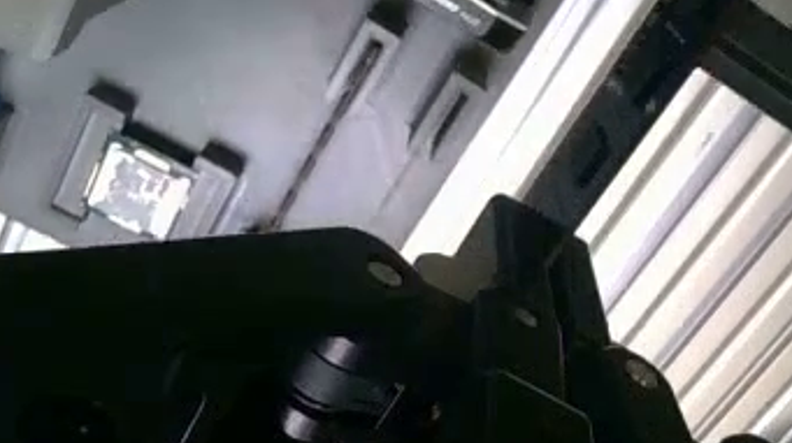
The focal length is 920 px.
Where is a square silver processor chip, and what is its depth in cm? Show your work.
Location: (138, 191)
Endpoints: (96, 168), (179, 210)
Apparent span = sqrt((179 - 96)^2 + (210 - 168)^2) = 93 px
True span ≈ 3.5 cm
Depth = focal length * true span / apparent span = 920 * 3.5 / 93 = 34.6 cm
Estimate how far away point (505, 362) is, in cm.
10.0
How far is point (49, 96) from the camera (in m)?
0.354
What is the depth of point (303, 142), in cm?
36.2
